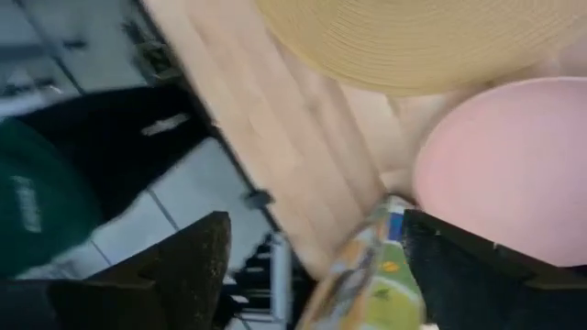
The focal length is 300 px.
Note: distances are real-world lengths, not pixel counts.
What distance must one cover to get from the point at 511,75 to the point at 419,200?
152mm

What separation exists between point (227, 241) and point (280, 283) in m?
0.41

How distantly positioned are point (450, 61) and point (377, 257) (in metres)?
0.19

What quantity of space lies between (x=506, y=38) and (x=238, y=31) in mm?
271

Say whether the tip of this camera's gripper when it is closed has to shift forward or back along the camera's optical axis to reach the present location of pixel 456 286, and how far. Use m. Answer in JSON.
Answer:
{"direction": "back", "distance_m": 0.032}

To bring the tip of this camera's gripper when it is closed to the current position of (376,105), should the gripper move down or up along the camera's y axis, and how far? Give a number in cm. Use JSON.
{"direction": "up", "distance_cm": 8.5}

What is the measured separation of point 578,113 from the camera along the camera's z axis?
0.25m

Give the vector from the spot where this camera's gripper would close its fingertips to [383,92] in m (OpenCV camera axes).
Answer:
(0.087, -0.097, 0.201)

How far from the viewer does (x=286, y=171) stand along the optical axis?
1.402 feet

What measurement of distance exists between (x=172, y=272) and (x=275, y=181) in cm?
38.3

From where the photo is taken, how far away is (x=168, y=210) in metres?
2.32

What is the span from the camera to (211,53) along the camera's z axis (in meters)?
0.39

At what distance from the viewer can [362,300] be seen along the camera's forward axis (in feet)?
0.81

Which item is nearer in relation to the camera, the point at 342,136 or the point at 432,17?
the point at 432,17

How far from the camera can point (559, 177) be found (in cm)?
27.6

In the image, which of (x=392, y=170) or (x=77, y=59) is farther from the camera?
(x=77, y=59)

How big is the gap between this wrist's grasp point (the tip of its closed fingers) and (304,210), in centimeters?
34.2

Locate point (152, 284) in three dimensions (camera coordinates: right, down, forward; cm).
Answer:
(-2.6, 2.3, 5.7)

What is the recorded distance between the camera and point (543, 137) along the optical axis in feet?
0.88

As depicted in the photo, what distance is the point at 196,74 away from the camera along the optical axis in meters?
0.42

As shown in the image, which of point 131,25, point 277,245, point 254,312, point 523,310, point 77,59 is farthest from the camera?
point 77,59

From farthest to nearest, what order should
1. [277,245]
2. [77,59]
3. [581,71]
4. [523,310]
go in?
[77,59]
[277,245]
[581,71]
[523,310]

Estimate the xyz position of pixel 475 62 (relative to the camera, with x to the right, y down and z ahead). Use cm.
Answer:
(16.4, -9.2, 26.0)

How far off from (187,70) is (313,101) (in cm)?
19.4

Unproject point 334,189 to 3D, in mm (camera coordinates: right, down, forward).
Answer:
(60, 30, 403)

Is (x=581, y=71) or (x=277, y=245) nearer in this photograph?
(x=581, y=71)

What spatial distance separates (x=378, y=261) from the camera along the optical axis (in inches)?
10.89
